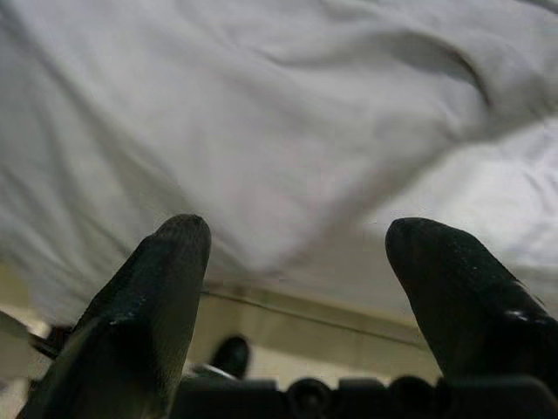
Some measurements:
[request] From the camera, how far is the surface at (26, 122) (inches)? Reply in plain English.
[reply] The z-distance from the camera to the surface at (26, 122) is 7.0 in.
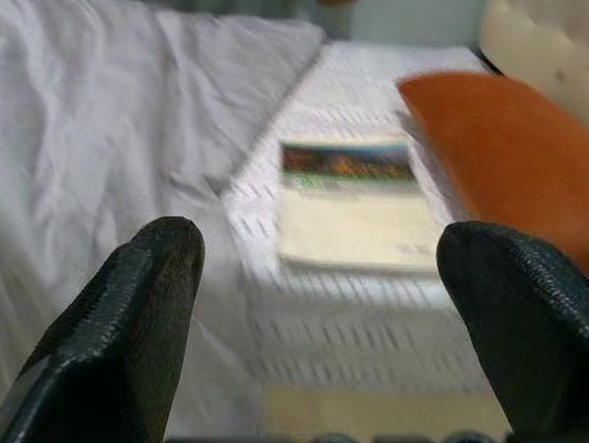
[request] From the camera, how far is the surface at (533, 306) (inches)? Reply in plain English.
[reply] The z-distance from the camera to the surface at (533, 306) is 2.7 in.
